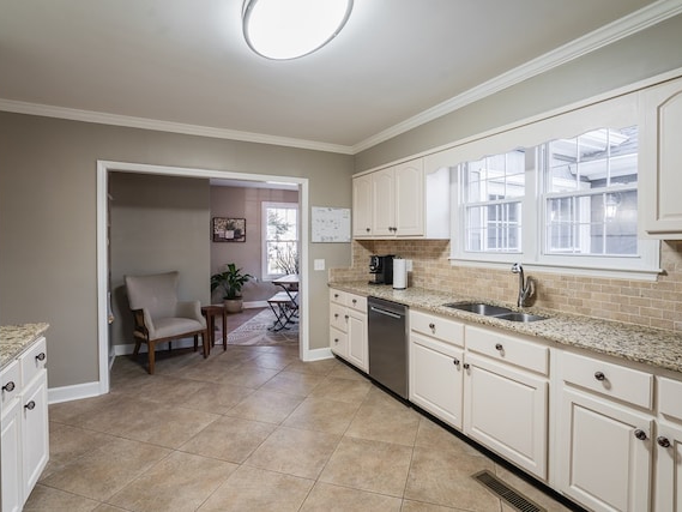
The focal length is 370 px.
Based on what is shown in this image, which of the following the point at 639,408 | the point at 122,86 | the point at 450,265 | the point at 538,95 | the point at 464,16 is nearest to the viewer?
the point at 639,408

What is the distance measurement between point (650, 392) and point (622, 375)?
0.11 m

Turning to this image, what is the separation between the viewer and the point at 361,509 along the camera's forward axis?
1912mm

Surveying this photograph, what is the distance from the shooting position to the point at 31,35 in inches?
83.8

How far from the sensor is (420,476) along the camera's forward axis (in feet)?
7.09

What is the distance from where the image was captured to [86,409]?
3.14 m

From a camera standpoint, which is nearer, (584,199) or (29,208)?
(584,199)

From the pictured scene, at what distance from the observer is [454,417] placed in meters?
2.52

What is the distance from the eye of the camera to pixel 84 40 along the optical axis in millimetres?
2170

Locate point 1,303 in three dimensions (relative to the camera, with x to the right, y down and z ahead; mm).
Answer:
(-2762, 390, 3145)

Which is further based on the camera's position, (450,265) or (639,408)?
(450,265)

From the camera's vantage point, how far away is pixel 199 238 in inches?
199

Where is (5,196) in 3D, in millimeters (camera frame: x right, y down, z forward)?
(-2731, -489, 3142)

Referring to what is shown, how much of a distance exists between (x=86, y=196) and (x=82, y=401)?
1.78m

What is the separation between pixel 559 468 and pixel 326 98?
2.84m

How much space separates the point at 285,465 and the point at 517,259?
2.13 meters

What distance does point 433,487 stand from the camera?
2.06m

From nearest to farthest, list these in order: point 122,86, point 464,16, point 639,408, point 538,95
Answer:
point 639,408 < point 464,16 < point 538,95 < point 122,86

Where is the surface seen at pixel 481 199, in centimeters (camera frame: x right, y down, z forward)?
(121, -49, 319)

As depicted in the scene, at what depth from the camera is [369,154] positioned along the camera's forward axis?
421 centimetres

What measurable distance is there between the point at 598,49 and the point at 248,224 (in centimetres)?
680

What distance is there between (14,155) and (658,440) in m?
4.57
